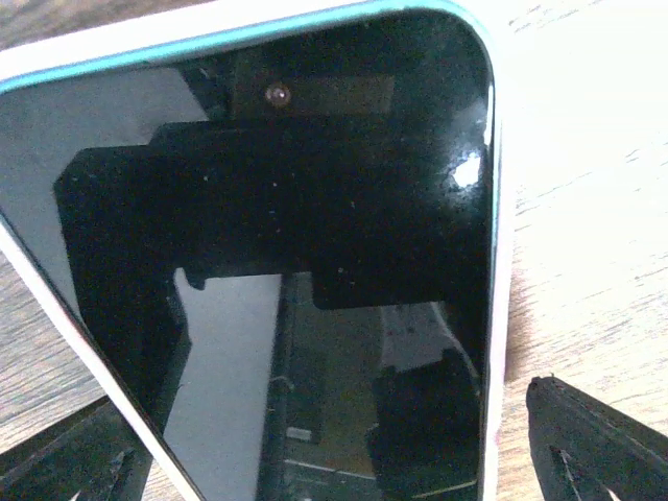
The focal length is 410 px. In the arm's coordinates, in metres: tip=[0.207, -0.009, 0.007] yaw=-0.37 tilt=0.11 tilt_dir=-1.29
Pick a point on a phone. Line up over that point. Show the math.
Phone: at (256, 204)
Going straight down, the gripper lands at: (340, 403)
Error right in the image ~ -0.013 m
Error up in the image ~ 0.053 m
Image right, in the arm's axes = (cos(yaw), sin(yaw)) = (cos(-0.37), sin(-0.37)) = (0.932, -0.362)
Image up, in the arm's axes = (-sin(yaw), cos(yaw)) = (0.362, 0.932)
Move = error right * image right + error up * image up = -0.013 * (0.932, -0.362) + 0.053 * (0.362, 0.932) = (0.007, 0.054) m
New position = tip + move = (0.207, -0.009) + (0.007, 0.054) = (0.214, 0.045) m
Distance to move = sqrt(0.007**2 + 0.054**2) = 0.054 m
Already lined up (within 0.02 m)? 0.054 >= 0.02, so no
